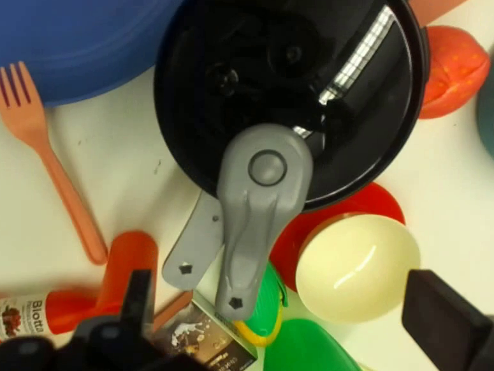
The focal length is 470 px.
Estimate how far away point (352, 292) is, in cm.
32.8
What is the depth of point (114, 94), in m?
0.301
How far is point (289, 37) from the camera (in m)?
0.205
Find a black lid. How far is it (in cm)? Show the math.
Position in the image: (307, 61)
Endpoints: (156, 102), (421, 102)
Span in the image = 421 - 156 = 265 px
Physical span ~ 12.3 cm
Depth = focal length * physical span / span in the image = 470 * 12.3 / 265 = 21.8 cm
